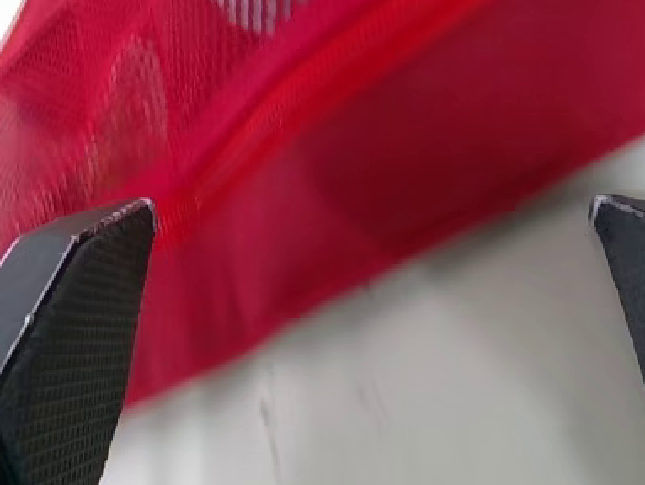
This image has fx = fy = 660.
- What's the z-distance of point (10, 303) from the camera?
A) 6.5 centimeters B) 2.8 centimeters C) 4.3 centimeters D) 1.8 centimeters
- A)
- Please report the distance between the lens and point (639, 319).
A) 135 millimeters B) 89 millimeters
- B)
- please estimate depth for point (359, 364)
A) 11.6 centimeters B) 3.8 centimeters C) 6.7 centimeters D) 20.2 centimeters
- A)
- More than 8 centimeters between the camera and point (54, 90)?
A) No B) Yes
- B)
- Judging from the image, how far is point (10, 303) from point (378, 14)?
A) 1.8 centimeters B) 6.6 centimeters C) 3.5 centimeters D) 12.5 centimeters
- B)
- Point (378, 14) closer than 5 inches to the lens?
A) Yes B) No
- A)
